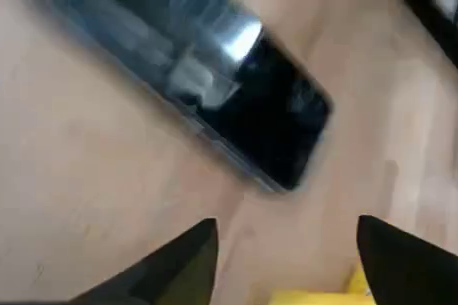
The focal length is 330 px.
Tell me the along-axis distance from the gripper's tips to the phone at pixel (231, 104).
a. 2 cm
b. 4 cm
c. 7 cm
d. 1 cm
c
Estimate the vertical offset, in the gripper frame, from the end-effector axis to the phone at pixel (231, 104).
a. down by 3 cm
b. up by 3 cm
b
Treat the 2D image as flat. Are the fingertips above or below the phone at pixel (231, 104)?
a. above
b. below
b
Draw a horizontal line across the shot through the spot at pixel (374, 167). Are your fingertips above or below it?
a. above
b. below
b
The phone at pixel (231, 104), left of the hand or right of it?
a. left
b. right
a
